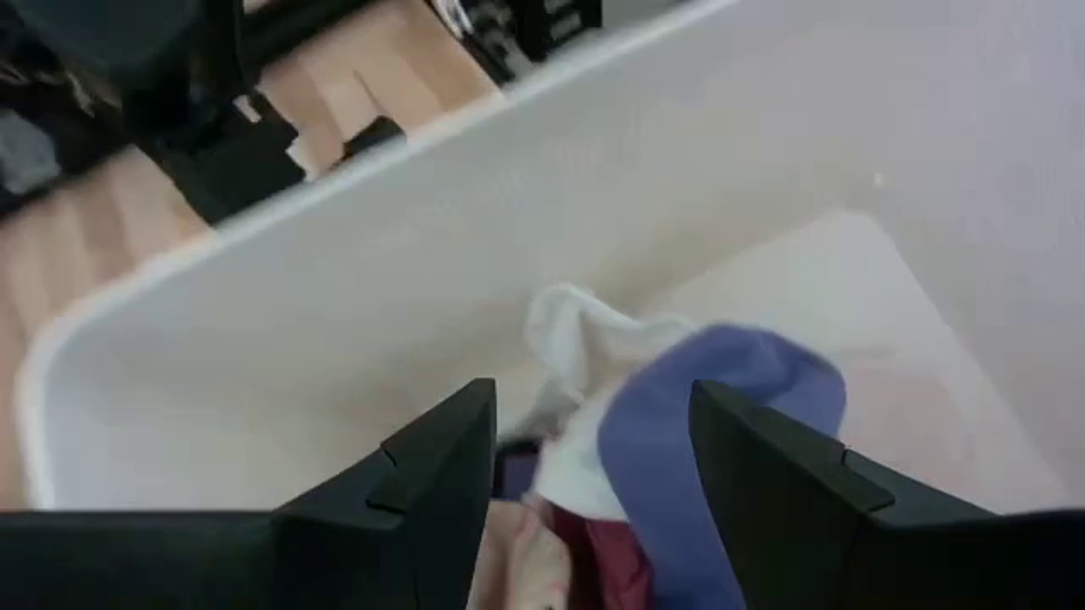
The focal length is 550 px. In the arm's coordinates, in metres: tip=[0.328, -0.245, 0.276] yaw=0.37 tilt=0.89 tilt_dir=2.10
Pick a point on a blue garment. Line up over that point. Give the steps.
Blue garment: pixel (650, 471)
Spot straight below the gripper: (628, 488)
Gap right in the picture ≈ 0.007 m
Gap up in the picture ≈ 0.005 m
Picture right, in the arm's axes = (cos(yaw), sin(yaw)) = (cos(0.37), sin(0.37)) = (0.932, 0.362)
Picture up, in the arm's axes = (-sin(yaw), cos(yaw)) = (-0.362, 0.932)
Move = gap right × picture right + gap up × picture up = 0.007 × (0.932, 0.362) + 0.005 × (-0.362, 0.932) = (0.005, 0.007) m
Target = tip + move = (0.328, -0.245) + (0.005, 0.007) = (0.333, -0.238) m
Distance to move = √(0.005² + 0.007²) = 0.009 m
Lined up to begin with (within 0.02 m)? 0.009 < 0.02, so yes
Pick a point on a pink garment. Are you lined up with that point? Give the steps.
Pink garment: pixel (521, 565)
Spot straight below the gripper: (628, 488)
Gap right in the picture ≈ -0.041 m
Gap up in the picture ≈ -0.020 m
Picture right, in the arm's axes = (cos(yaw), sin(yaw)) = (cos(0.37), sin(0.37)) = (0.932, 0.362)
Picture up, in the arm's axes = (-sin(yaw), cos(yaw)) = (-0.362, 0.932)
Move = gap right × picture right + gap up × picture up = -0.041 × (0.932, 0.362) + (-0.020) × (-0.362, 0.932) = (-0.031, -0.033) m
Target = tip + move = (0.328, -0.245) + (-0.031, -0.033) = (0.297, -0.278) m
Distance to move = √((-0.031)² + (-0.033)²) = 0.045 m
Lined up (within 0.02 m)? 0.045 ≥ 0.02, so no
